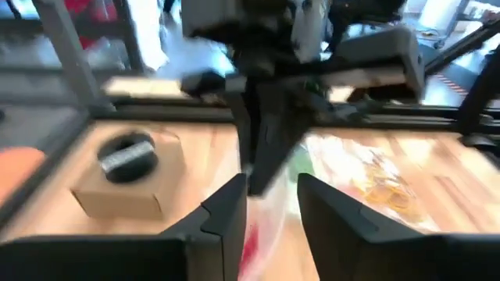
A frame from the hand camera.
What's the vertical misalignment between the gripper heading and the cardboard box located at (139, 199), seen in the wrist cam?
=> 11.1cm down.
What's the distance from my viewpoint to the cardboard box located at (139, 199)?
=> Approximately 30.1cm.
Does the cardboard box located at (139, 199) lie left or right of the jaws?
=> My answer: left.
